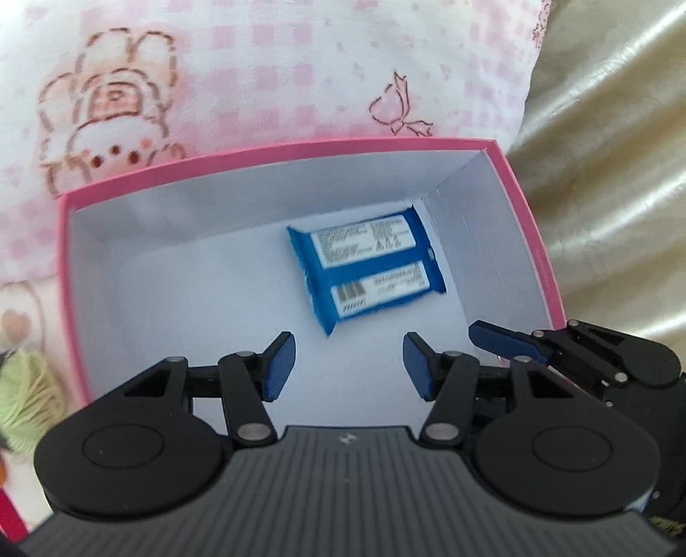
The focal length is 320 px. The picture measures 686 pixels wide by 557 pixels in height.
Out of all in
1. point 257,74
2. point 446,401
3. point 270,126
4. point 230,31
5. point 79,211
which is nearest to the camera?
point 446,401

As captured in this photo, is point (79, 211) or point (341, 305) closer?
point (79, 211)

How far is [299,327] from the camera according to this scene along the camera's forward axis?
0.768 ft

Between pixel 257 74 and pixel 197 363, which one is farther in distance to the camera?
pixel 197 363

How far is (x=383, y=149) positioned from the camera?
0.183m

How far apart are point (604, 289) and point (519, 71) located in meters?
0.365

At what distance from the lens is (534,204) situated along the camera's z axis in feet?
1.762

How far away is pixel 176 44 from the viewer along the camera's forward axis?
132 millimetres

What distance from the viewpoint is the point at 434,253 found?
27.5 cm

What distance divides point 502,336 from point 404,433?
13.5 cm

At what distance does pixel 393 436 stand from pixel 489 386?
0.042 metres

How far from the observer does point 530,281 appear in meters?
0.214

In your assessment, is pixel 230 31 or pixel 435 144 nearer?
pixel 230 31

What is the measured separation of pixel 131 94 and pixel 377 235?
0.673 ft

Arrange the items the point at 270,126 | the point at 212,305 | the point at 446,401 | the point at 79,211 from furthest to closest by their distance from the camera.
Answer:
1. the point at 212,305
2. the point at 270,126
3. the point at 79,211
4. the point at 446,401

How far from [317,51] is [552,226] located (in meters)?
0.488

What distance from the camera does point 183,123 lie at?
16.3 cm

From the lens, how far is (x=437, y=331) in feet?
0.905

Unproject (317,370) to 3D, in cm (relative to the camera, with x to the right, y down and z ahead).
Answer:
(-2.2, 7.9, 23.0)

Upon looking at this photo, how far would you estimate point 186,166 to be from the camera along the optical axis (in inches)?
5.26

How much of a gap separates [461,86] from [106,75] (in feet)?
0.904

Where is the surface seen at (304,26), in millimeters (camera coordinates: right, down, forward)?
(-27, -153, 162)

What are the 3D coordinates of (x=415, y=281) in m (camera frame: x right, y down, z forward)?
(0.056, 0.013, 0.259)
